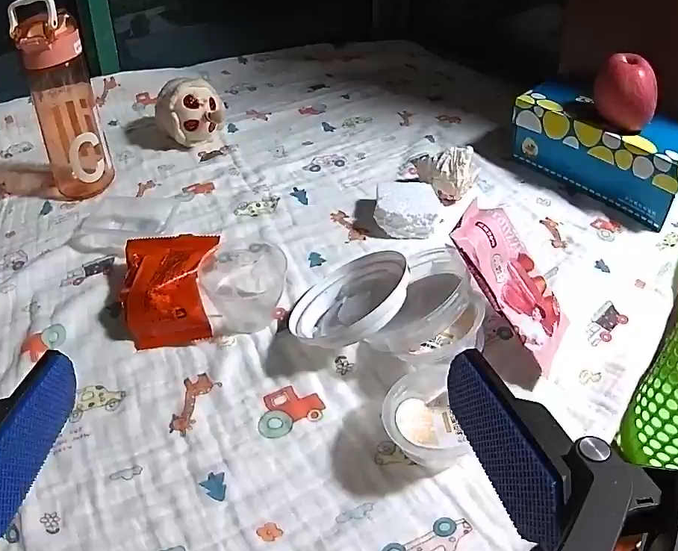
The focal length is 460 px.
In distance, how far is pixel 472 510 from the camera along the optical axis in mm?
241

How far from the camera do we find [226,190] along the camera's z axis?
0.480 metres

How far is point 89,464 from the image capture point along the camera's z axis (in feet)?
0.810

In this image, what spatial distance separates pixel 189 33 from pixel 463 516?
0.774 meters

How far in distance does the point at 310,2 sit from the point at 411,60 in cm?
22.9

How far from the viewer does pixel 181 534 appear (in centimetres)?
22.4

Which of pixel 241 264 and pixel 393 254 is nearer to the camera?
pixel 393 254

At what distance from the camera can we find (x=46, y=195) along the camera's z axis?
18.34 inches

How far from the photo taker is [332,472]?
263mm

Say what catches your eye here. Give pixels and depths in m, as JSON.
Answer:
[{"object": "silver-rimmed lid", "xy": [351, 300], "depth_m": 0.340}]

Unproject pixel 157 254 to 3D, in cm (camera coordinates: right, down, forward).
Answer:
(-14.7, -1.5, 35.2)

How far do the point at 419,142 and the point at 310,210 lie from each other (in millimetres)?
205

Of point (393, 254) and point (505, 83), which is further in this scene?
point (505, 83)

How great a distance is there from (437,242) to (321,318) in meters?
0.145

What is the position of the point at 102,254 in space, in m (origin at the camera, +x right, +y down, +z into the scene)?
(-0.222, -0.016, 0.395)

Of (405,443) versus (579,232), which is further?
(579,232)

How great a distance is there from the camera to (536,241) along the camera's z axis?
43.0cm

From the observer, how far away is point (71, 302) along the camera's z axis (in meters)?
0.347
